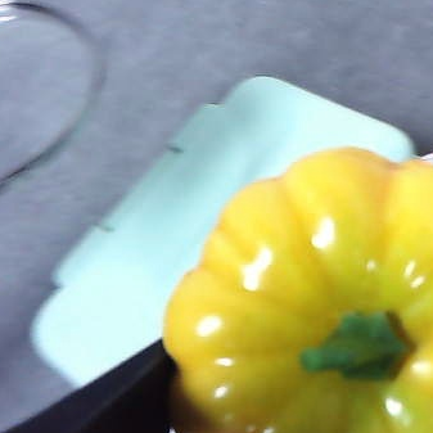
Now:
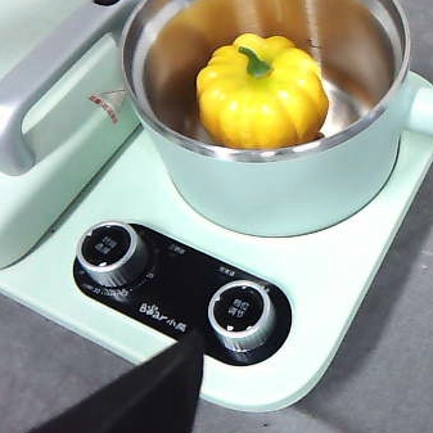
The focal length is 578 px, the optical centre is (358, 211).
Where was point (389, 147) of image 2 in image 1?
out of view
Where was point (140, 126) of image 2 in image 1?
hidden
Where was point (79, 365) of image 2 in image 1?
out of view
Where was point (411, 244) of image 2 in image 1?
out of view
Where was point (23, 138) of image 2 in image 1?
hidden
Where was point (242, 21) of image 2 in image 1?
out of view
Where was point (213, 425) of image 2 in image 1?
out of view
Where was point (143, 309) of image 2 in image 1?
out of view
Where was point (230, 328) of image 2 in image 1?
out of view
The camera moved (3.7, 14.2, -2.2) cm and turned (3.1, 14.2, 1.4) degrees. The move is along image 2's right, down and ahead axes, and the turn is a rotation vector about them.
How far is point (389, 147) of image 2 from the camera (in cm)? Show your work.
Match in image 1: out of view, so can't triangulate
Depth ≈ 33.8 cm
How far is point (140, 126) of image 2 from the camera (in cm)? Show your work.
Match in image 1: hidden, so can't triangulate
Depth ≈ 39.4 cm
